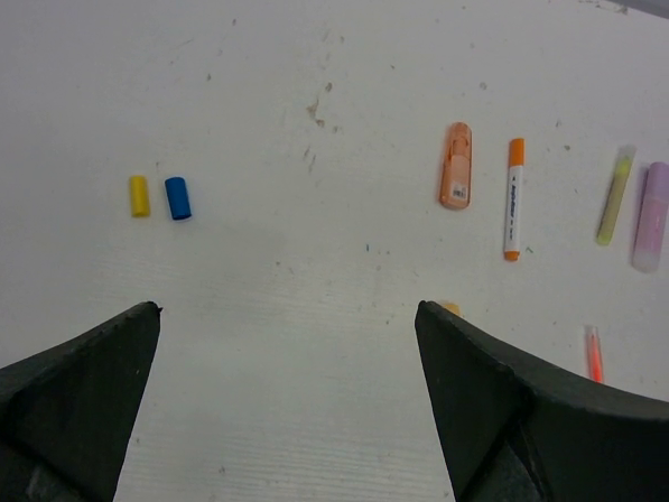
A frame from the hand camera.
Straight-line range from the fingertips to the thin orange pen located at (591,331): 0.370 m.
